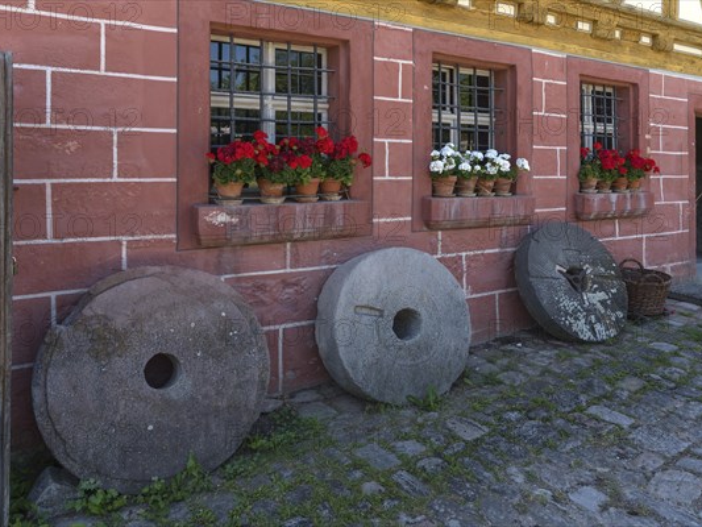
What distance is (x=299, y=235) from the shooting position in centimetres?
414

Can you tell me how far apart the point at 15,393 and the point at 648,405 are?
12.3ft

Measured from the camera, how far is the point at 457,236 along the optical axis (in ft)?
16.7

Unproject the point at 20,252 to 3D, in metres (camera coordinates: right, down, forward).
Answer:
(-1.72, -0.06, 3.26)

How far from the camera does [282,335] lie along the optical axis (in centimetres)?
419

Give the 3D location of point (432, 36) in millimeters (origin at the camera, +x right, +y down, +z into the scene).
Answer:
(633, -1761, 4848)

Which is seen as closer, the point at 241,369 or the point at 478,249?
the point at 241,369

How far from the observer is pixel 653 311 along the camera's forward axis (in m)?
5.98

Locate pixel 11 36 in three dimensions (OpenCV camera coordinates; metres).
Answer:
(-1.72, -1.15, 3.17)

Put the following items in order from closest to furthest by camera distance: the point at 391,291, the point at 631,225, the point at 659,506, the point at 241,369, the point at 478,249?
the point at 659,506, the point at 241,369, the point at 391,291, the point at 478,249, the point at 631,225

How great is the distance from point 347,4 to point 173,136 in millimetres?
1615

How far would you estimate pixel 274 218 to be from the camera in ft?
13.1

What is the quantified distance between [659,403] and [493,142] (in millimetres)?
2582

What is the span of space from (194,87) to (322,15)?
3.62 feet

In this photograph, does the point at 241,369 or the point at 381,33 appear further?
the point at 381,33

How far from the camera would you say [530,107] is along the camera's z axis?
18.0 ft

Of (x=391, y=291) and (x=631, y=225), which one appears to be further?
(x=631, y=225)

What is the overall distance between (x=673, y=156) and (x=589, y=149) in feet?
4.68

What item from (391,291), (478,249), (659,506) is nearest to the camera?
(659,506)

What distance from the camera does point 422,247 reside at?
4.88 meters

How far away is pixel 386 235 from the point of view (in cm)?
466

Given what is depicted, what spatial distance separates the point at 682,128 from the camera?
23.2 feet

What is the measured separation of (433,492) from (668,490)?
1.13m
